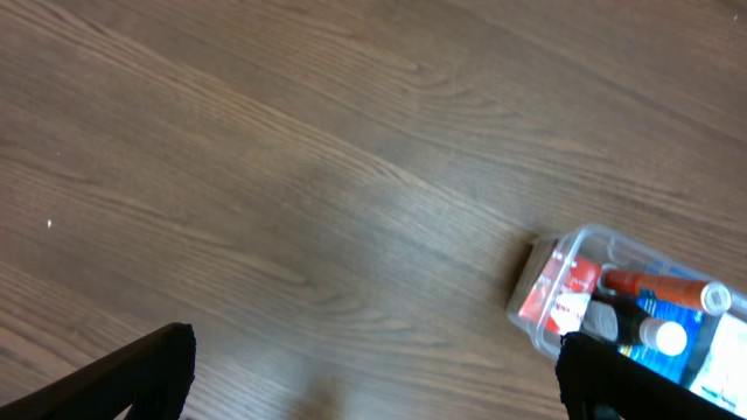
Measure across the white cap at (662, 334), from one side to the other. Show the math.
True size: about 2.8 cm
Edges: (658, 350), (667, 321)
Apparent size = sqrt((667 - 658)^2 + (350 - 321)^2) = 30 px
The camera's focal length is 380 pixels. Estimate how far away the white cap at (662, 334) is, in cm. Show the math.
Distance = focal length * true size / apparent size = 380 * 2.8 / 30 = 35.5 cm
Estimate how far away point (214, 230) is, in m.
0.429
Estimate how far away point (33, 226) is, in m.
0.417
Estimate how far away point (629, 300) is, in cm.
39.6
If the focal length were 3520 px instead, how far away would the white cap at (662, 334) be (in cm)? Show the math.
Distance = focal length * true size / apparent size = 3520 * 2.8 / 30 = 328.5 cm
